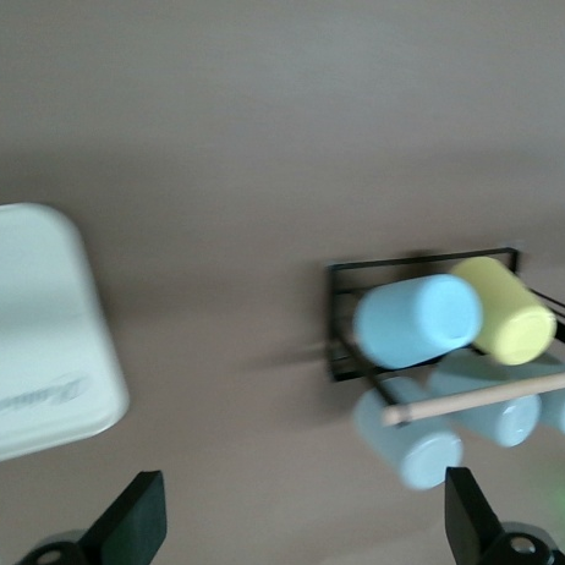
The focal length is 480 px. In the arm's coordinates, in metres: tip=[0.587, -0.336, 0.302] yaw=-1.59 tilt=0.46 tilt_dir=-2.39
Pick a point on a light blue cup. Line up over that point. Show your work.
Light blue cup: pixel (413, 321)
Spot straight below the gripper: (214, 241)
Error right in the image ≈ 0.125 m
Error up in the image ≈ -0.034 m
Image right, in the arm's axes = (cos(yaw), sin(yaw)) = (cos(-1.59), sin(-1.59)) = (-0.019, -1.000)
Image up, in the arm's axes = (-sin(yaw), cos(yaw)) = (1.000, -0.019)
Move = error right × image right + error up × image up = 0.125 × (-0.019, -1.000) + (-0.034) × (1.000, -0.019) = (-0.036, -0.124) m
New position = tip + move = (0.587, -0.336) + (-0.036, -0.124) = (0.551, -0.460) m
Length of the move = √((-0.036)² + (-0.124)²) = 0.129 m
Lined up already (within 0.02 m)? 0.129 ≥ 0.02, so no
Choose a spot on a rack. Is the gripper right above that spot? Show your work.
Rack: pixel (351, 280)
Spot straight below the gripper: (214, 241)
Error right in the image ≈ 0.133 m
Error up in the image ≈ -0.056 m
Image right, in the arm's axes = (cos(yaw), sin(yaw)) = (cos(-1.59), sin(-1.59)) = (-0.019, -1.000)
Image up, in the arm's axes = (-sin(yaw), cos(yaw)) = (1.000, -0.019)
Move = error right × image right + error up × image up = 0.133 × (-0.019, -1.000) + (-0.056) × (1.000, -0.019) = (-0.059, -0.132) m
New position = tip + move = (0.587, -0.336) + (-0.059, -0.132) = (0.528, -0.468) m
Length of the move = √((-0.059)² + (-0.132)²) = 0.145 m
Lined up (within 0.02 m)? 0.145 ≥ 0.02, so no
